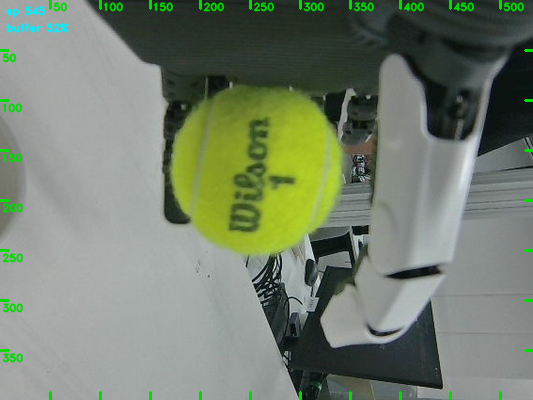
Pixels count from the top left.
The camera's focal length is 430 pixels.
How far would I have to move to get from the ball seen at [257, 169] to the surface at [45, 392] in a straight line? 34.8 centimeters.
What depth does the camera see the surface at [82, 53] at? 39.4 centimeters.
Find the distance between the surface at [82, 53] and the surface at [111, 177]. 11.9 centimeters.
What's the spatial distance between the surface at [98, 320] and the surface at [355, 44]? 40.2 centimeters.
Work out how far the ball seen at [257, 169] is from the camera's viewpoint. 10.7 centimeters.
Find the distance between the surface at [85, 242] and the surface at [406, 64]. 37.8 centimeters.
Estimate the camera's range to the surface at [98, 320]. 41.5 centimeters.
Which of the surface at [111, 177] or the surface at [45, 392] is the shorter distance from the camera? The surface at [45, 392].
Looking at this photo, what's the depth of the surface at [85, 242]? 39.8 centimeters.
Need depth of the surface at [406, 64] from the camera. 7.8 centimeters.
